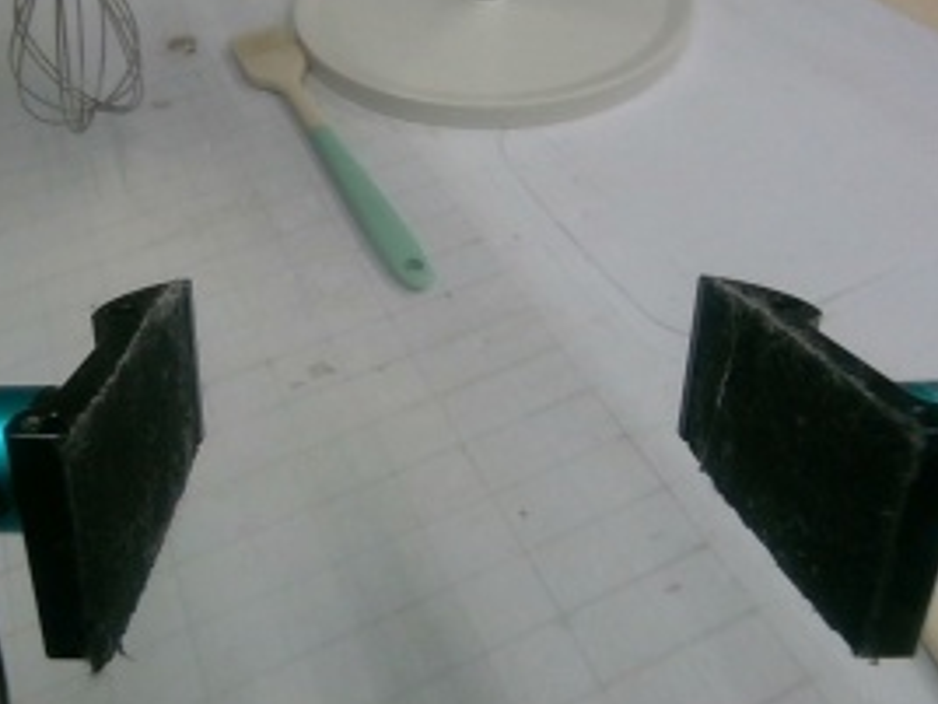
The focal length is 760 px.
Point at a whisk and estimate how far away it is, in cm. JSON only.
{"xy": [71, 43], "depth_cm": 42.6}
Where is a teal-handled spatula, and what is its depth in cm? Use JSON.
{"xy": [267, 50], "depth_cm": 39.3}
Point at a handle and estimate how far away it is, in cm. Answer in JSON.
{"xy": [372, 208], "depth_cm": 30.8}
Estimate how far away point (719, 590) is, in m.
0.20
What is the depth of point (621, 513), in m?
0.22
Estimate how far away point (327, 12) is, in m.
0.40
